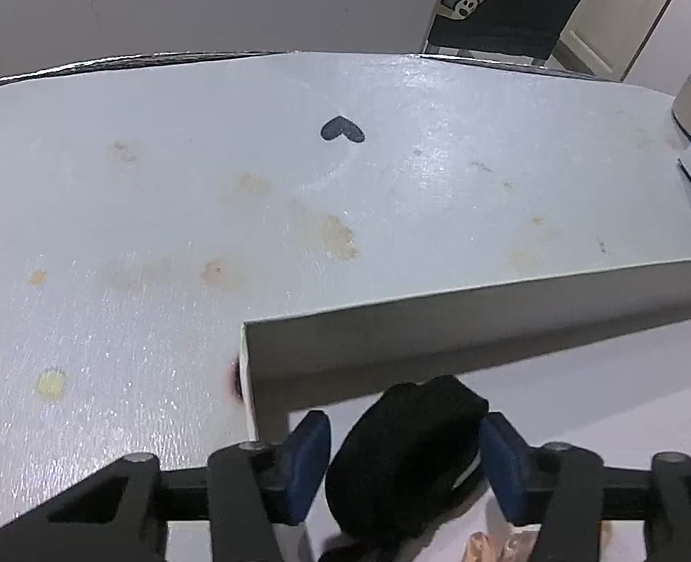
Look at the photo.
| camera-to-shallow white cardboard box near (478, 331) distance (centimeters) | 22.7 |
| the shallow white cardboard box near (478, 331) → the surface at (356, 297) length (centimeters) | 6.2 |
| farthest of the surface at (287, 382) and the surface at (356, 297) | surface at (356, 297) |
